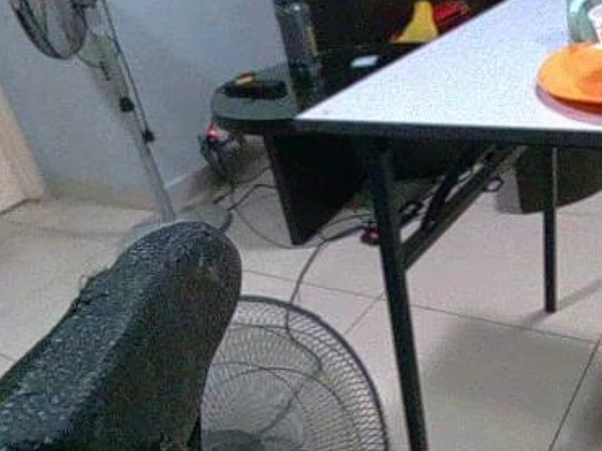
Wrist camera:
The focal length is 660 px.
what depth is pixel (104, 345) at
about 0.071 meters
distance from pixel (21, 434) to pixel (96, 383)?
about 0.008 meters
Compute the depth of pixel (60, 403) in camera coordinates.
about 0.064 meters
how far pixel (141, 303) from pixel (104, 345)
about 0.007 meters
